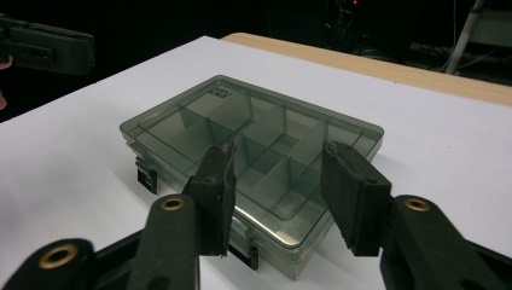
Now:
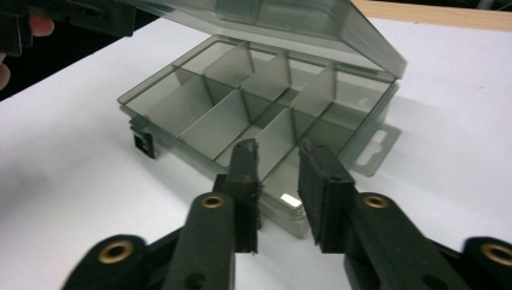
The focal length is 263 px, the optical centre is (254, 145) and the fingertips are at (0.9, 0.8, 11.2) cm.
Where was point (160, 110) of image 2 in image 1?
[164, 148]
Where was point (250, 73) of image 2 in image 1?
[250, 118]
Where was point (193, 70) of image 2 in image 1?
[198, 112]
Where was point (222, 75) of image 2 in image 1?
[224, 119]
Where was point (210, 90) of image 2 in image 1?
[213, 133]
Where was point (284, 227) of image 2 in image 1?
[279, 269]
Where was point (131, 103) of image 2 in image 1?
[135, 137]
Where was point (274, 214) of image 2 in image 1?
[271, 256]
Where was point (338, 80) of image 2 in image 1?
[329, 133]
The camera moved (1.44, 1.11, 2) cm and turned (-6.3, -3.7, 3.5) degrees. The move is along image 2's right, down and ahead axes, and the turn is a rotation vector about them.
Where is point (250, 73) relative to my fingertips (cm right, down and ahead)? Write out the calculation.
Match in image 1: (250, 118)
Lens distortion: small, but the shift is too small to rely on once the turn is undone
Depth ≈ 28.3 cm
Right of the camera = (x − centre x) × depth ÷ focal length = (250 − 254) × 28.3 ÷ 263 = -0.4 cm
Down from the camera = (y − centre y) × depth ÷ focal length = (73 − 145) × 28.3 ÷ 263 = -7.7 cm
From the fingertips = (right, down, depth) − fingertips = (-0.4, -7.7, 28.3) − (0.9, 0.8, 11.2) = (-1.3, -8.5, 17.1) cm
Would the fingertips close on that exact spot? no
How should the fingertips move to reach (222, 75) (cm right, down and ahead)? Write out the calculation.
Match in image 1: (224, 119)
Lens distortion: small
Corrected for the turn = (224, 119) rotated by (6.3, 3.7, -3.5) degrees = (238, 91)
Parallax in x = 238 − 222 = 16 px
Pixels from centre = 238 − 254 = -16 px
Depth = (focal length × move right − pixels from centre × move ahead) ÷ parallax = (263 × 1.44 − (-16) × 2) ÷ 16 = (378.72 − (-32)) ÷ 16 = 410.72 ÷ 16 = 25.7 cm
Right of the camera = (x − centre x) × depth ÷ focal length = (222 − 254) × 25.7 ÷ 263 = -3.1 cm
Down from the camera = (y − centre y) × depth ÷ focal length = (75 − 145) × 25.7 ÷ 263 = -6.8 cm
From the fingertips = (right, down, depth) − fingertips = (-3.1, -6.8, 25.7) − (0.9, 0.8, 11.2) = (-4.0, -7.6, 14.5) cm
Would the fingertips close on that exact spot? no
